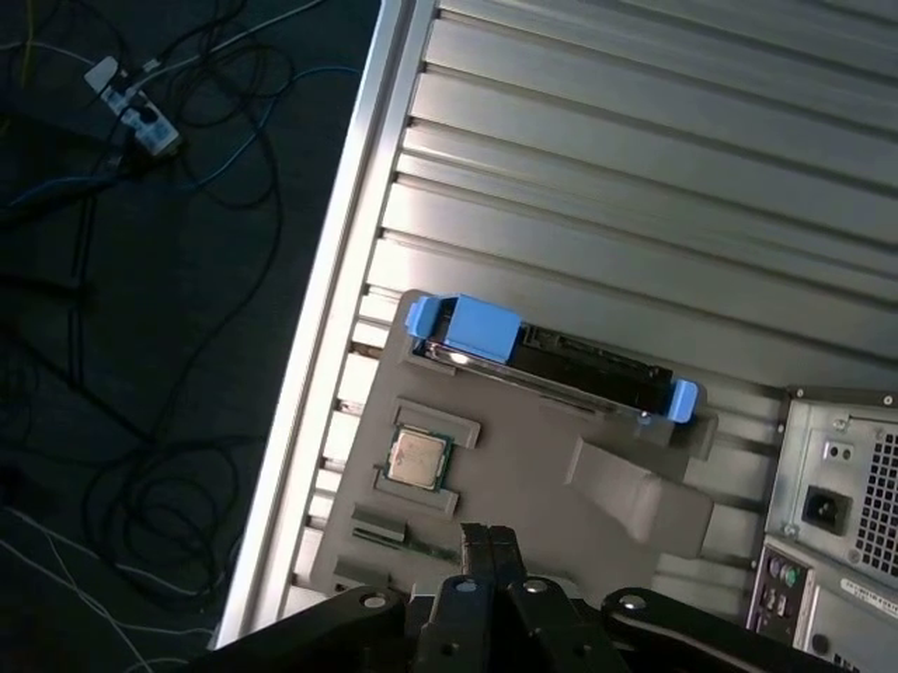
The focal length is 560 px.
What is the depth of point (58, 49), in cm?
117.1
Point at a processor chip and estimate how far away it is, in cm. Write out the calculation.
Position in the image: (418, 452)
Edges: (390, 450), (445, 465)
Size in pixels = sqrt((445 - 390)^2 + (465 - 450)^2) = 57 px
Physical size ≈ 3.6 cm
Depth = focal length * physical size / size in pixels = 560 * 3.6 / 57 = 35.4 cm
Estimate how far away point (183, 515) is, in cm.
117.0
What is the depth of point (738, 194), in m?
0.384
